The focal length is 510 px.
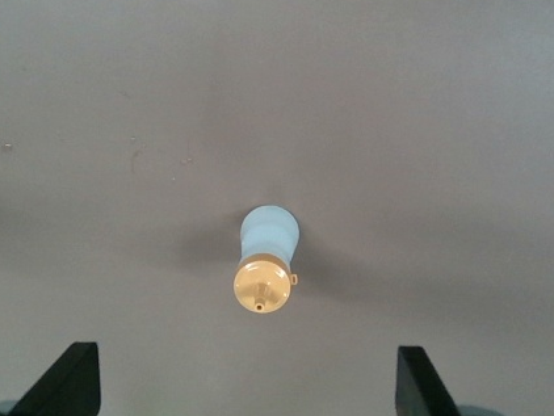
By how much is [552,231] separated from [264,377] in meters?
0.409

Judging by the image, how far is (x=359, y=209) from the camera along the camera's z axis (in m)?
0.617

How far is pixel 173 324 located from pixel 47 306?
0.542ft

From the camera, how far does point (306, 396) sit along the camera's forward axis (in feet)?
2.280

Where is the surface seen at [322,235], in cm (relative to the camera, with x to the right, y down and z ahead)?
(5.6, 3.3, 62.9)

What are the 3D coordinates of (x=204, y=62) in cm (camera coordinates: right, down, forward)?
(-8.4, -16.7, 57.4)

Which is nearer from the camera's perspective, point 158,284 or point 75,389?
point 75,389

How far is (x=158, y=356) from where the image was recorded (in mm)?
685

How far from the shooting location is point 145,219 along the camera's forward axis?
63.1 centimetres

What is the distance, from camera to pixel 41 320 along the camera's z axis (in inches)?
26.62

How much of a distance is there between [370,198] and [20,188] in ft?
1.406

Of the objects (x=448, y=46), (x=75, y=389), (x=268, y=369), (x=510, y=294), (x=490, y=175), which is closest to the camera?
(x=75, y=389)

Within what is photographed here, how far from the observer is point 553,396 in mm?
682

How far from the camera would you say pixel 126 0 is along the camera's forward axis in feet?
1.829

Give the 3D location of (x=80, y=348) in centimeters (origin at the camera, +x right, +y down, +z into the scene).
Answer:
(-5.6, 4.0, 15.0)

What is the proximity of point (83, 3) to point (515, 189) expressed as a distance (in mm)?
549

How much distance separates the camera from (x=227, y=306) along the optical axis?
661 mm

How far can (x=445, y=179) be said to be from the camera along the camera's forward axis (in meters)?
0.603

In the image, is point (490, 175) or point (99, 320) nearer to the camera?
point (490, 175)

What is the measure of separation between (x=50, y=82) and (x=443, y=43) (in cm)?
45.5

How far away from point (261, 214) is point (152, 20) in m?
0.254

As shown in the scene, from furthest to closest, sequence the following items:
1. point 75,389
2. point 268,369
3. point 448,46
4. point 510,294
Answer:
point 268,369 → point 510,294 → point 448,46 → point 75,389

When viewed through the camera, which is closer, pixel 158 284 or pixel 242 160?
pixel 242 160
